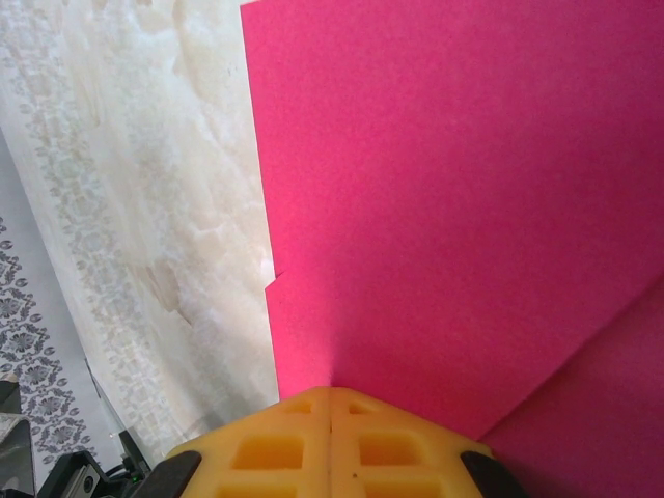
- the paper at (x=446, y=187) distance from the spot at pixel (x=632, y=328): 3 centimeters
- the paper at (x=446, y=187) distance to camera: 6 centimeters
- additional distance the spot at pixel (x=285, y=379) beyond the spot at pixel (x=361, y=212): 4 centimeters
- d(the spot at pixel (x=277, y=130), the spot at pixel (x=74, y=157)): 20 centimeters
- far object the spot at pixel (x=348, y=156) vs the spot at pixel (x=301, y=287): the spot at pixel (x=301, y=287)
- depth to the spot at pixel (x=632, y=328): 4 centimeters
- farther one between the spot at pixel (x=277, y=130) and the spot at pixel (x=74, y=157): the spot at pixel (x=74, y=157)
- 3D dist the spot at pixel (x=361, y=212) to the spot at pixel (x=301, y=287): 3 centimeters
